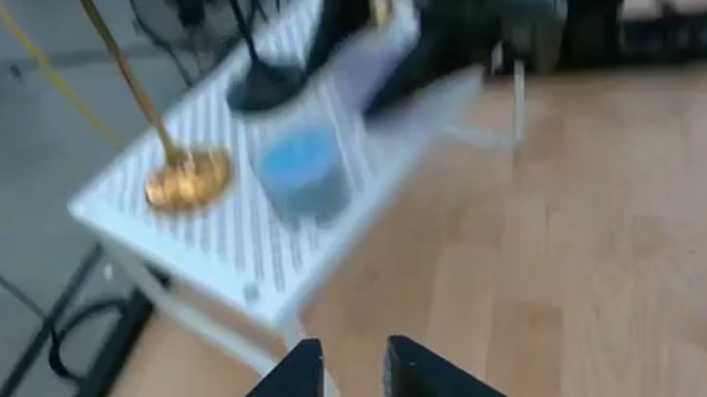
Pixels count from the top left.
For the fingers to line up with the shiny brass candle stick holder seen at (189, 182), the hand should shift 8.7cm to the left.
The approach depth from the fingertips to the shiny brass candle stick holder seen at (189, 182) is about 25.0cm.
